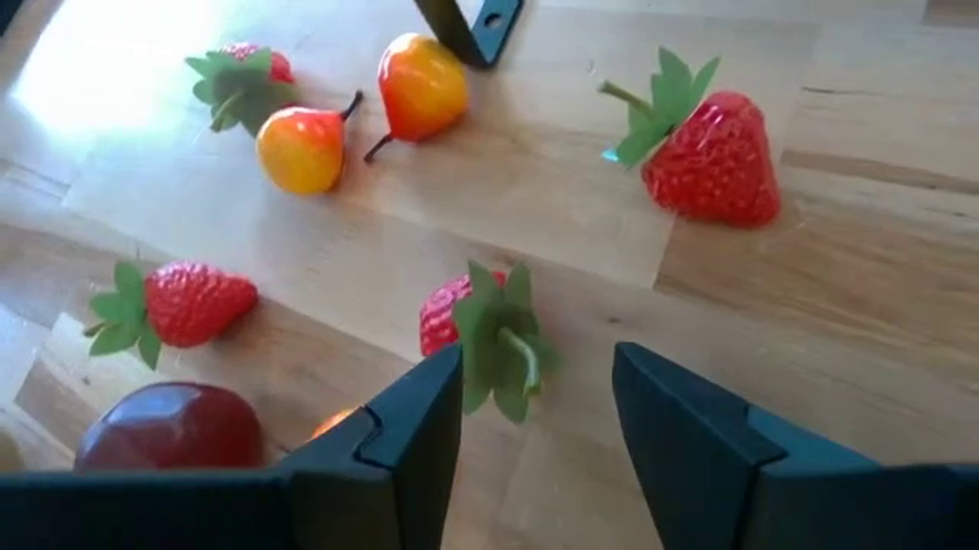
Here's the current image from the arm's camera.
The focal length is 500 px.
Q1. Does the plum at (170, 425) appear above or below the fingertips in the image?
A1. Below.

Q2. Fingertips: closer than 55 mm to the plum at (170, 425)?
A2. No.

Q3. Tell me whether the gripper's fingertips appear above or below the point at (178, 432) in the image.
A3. Above.

